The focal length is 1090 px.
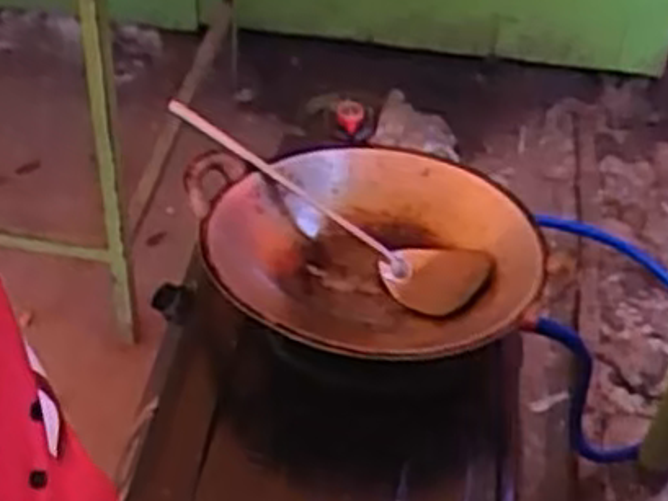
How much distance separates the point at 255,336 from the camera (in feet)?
3.357

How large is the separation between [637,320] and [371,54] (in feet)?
2.228

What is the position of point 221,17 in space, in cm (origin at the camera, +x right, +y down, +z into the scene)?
(-19.8, -41.1, 192.8)

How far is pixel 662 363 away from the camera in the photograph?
1806mm

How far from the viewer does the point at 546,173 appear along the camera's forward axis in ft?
6.829

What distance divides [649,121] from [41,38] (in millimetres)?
1190

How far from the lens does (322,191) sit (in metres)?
1.101

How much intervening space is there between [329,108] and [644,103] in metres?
0.819

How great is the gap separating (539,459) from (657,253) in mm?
484

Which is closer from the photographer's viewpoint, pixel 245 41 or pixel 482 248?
pixel 482 248

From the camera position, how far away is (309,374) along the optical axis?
41.07 inches

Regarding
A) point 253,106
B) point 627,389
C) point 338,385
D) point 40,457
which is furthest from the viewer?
point 253,106

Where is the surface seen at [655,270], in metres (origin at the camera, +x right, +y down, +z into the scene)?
(0.564, 0.034, 1.907)

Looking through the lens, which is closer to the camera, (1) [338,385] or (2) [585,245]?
(1) [338,385]

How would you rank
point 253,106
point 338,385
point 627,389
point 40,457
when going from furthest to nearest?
point 253,106 > point 627,389 > point 338,385 > point 40,457

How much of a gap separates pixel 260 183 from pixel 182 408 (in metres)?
0.230

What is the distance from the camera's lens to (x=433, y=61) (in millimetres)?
2032

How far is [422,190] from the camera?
1119mm

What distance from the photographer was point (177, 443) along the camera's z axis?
101.7 cm

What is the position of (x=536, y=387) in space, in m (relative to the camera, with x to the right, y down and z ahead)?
(0.339, 0.230, 1.826)

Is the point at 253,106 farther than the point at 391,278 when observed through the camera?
Yes

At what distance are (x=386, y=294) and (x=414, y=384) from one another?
101mm

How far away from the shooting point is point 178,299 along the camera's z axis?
3.647 ft
